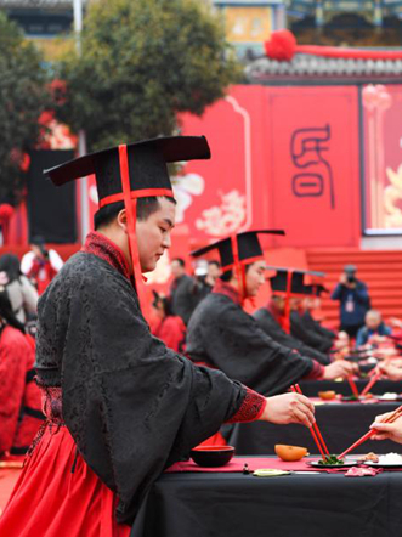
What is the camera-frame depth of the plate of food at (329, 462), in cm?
280.9
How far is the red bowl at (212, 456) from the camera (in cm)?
279.1
